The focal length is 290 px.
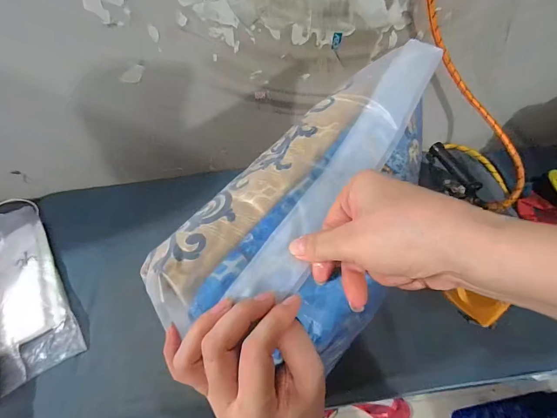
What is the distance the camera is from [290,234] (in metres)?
0.237

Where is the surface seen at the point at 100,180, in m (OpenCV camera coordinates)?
(-0.487, -0.079, 0.794)

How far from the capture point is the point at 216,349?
17.4 cm

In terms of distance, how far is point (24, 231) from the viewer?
28.99 inches

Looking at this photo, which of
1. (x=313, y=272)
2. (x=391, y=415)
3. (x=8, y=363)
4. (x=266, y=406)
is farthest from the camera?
(x=391, y=415)

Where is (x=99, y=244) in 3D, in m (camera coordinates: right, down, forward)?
(-0.465, 0.091, 0.755)

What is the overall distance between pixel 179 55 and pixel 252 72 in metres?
0.153

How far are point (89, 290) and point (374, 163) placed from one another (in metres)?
0.710

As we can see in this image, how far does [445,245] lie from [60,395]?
2.404ft

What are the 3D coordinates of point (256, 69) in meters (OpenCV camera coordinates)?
(-0.049, -0.305, 0.637)

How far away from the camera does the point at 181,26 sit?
0.552m

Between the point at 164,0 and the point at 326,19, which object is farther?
the point at 326,19

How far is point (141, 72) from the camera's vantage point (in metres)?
0.627

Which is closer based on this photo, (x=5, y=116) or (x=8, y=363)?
(x=8, y=363)

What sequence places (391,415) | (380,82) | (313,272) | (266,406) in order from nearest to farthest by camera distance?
(266,406) < (313,272) < (380,82) < (391,415)

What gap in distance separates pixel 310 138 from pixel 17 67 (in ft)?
2.523

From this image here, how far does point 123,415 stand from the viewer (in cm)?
59.7

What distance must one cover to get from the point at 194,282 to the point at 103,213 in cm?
70.7

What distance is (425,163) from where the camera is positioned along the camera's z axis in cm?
76.3

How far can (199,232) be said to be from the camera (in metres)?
0.235

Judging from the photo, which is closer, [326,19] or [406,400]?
[326,19]

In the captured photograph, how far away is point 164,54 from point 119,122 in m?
0.227

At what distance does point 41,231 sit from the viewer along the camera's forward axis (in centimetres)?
74.8
